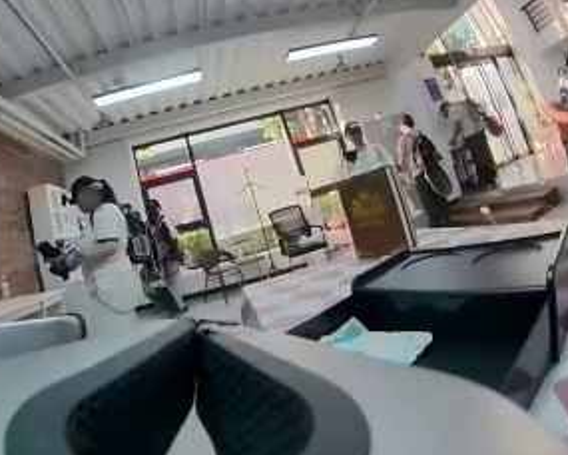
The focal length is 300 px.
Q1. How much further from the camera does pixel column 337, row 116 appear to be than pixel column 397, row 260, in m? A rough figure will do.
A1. 4.2 metres.

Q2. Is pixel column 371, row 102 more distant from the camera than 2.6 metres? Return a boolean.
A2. True

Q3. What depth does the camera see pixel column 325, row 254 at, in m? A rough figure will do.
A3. 4.3 metres.

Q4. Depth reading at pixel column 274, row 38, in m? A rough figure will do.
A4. 3.2 metres.

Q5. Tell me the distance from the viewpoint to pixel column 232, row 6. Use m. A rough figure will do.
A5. 2.4 metres.

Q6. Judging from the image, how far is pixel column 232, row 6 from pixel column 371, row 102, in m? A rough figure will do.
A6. 3.1 metres.

